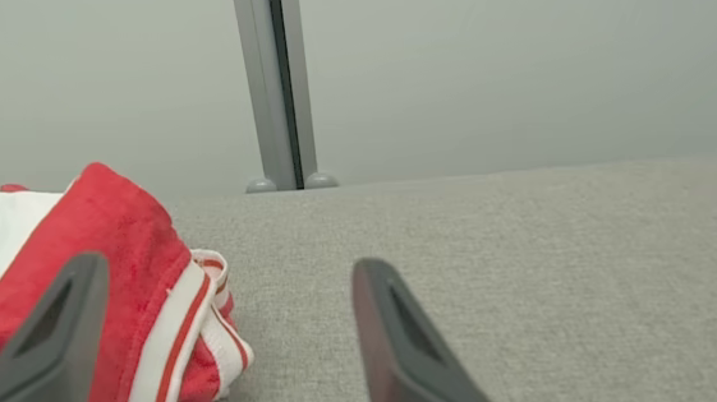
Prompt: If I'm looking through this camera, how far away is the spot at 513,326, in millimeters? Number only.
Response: 281

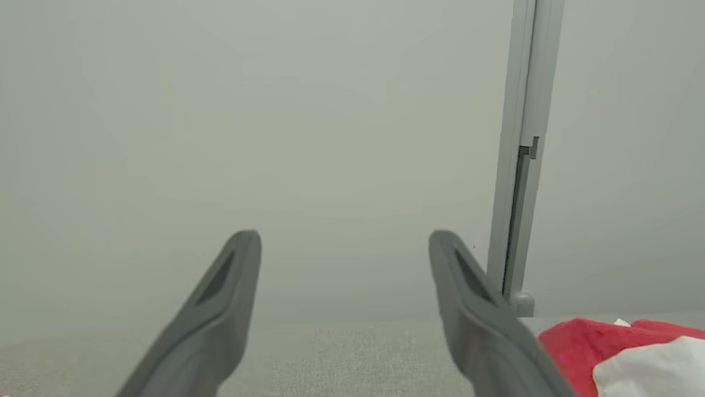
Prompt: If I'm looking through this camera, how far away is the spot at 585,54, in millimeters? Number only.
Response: 616

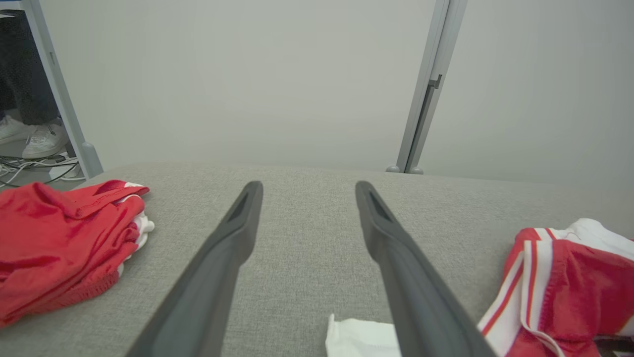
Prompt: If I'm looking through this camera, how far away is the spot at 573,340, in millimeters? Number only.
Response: 164

